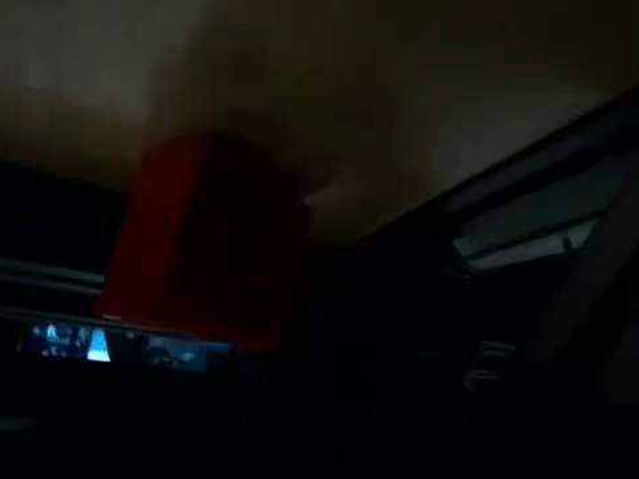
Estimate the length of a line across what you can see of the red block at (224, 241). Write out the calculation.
Physical size: about 3.7 cm
Endpoints: (125, 216), (301, 262)
Size in the image = sqrt((301 - 125)^2 + (262 - 216)^2) = 182 px
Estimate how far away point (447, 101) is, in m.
0.067
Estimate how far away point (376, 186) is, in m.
0.094
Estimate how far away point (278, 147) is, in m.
0.081
